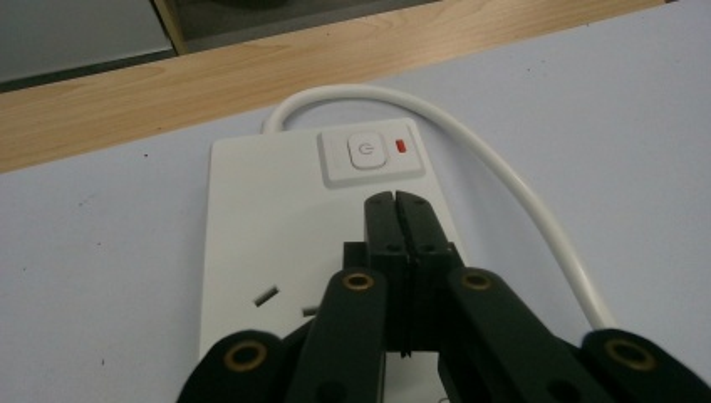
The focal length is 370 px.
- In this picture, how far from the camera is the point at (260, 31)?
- approximately 137.0 cm
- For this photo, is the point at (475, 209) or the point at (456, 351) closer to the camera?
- the point at (456, 351)
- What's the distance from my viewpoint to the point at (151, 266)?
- approximately 14.3 cm
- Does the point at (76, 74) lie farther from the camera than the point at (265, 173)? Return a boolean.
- true
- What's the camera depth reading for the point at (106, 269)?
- approximately 14.2 cm
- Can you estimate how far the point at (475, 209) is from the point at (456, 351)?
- approximately 10.1 cm
